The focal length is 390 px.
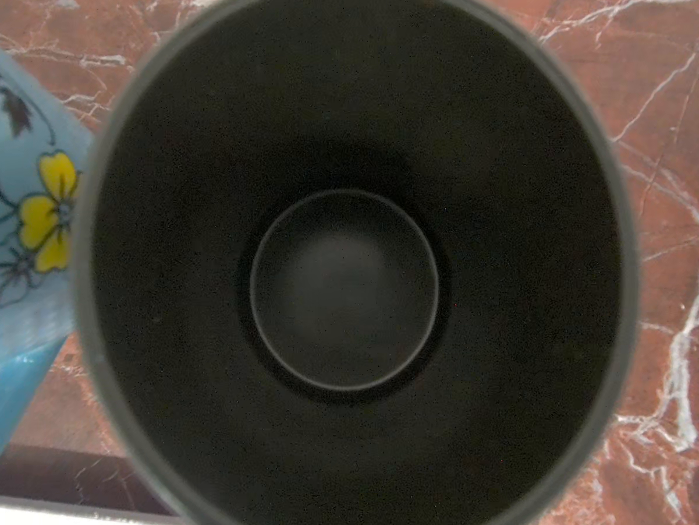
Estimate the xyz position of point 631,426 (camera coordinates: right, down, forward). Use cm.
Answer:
(11.1, 6.0, 15.8)

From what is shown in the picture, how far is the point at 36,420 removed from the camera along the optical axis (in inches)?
5.91

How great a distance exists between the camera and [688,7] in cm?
16.9

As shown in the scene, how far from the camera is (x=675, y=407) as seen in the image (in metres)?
0.159

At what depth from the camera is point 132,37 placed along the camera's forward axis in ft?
0.527

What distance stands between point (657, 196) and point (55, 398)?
0.252 metres

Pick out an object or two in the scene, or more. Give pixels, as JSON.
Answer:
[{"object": "black mug", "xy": [351, 259]}]

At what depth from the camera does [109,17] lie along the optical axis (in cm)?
16.1

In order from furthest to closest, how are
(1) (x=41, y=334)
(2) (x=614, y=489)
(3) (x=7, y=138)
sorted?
(2) (x=614, y=489) → (1) (x=41, y=334) → (3) (x=7, y=138)

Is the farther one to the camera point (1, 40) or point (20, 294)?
point (1, 40)

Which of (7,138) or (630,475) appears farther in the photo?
(630,475)

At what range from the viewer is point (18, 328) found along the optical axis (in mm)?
85

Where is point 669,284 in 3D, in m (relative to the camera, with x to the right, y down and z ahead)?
(0.130, 0.008, 0.162)

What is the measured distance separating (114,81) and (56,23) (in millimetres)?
35

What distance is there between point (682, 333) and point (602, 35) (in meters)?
0.121

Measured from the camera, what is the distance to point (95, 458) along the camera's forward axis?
150 mm

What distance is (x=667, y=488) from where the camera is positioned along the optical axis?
0.157 meters

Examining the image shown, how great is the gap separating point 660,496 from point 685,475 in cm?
1.3
